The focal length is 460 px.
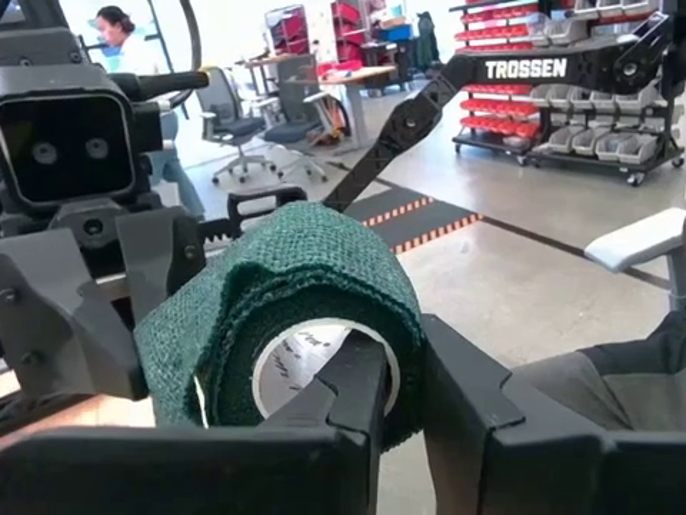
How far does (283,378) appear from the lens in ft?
0.32

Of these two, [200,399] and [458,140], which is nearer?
[200,399]

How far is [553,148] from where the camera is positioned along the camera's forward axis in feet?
10.44

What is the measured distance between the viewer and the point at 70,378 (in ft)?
0.54

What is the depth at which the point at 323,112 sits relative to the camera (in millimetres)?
4171

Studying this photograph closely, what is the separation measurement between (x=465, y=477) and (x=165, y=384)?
0.256 ft

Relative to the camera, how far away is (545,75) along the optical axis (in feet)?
1.73

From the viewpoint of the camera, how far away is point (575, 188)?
3061mm

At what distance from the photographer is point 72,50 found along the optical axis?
0.21 meters

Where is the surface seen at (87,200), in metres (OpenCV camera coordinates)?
(-0.108, -0.024, 0.199)

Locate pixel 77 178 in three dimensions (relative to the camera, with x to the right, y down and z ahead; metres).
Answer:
(-0.110, -0.033, 0.194)

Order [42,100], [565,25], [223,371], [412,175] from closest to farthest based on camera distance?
[223,371]
[42,100]
[565,25]
[412,175]

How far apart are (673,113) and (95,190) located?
11.046ft

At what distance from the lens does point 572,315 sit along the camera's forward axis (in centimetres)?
193.2

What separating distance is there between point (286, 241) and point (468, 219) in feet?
9.82

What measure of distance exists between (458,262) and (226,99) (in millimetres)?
2822

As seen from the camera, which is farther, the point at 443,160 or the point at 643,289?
the point at 443,160

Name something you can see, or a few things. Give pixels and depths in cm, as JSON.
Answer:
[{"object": "green bandage roll", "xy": [290, 322], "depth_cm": 9.6}]
